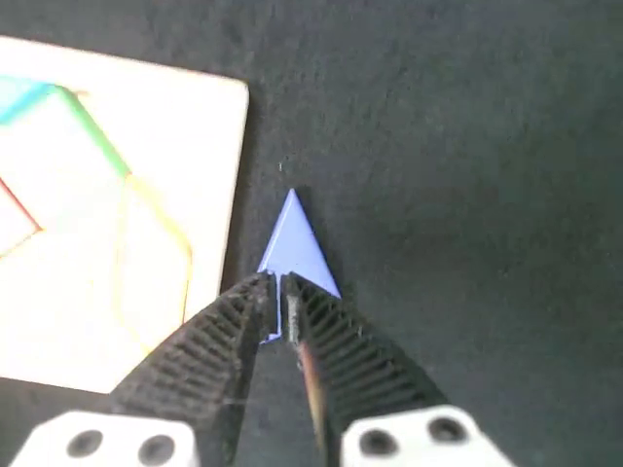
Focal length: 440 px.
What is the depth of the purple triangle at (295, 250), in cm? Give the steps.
True span ~ 2.5 cm
Edges: (258, 267), (316, 242)
Apparent span = sqrt((316 - 258)**2 + (267 - 242)**2) = 63 px
Distance = focal length * true span / apparent span = 440 * 2.5 / 63 = 17.5 cm
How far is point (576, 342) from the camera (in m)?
0.175
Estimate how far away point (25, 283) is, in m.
0.165
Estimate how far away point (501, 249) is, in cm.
16.7
